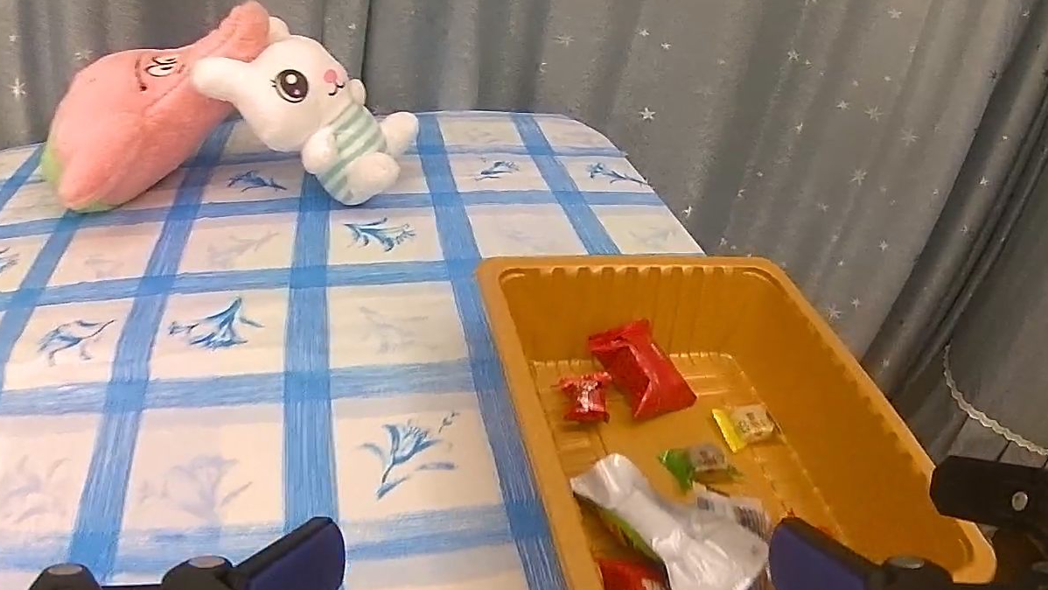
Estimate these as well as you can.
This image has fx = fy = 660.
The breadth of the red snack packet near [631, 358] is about 3.5 centimeters.
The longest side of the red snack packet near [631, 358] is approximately 6.1 centimeters.
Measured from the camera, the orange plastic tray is 35.9 centimeters away.
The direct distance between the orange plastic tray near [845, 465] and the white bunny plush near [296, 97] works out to 46.3 centimeters.
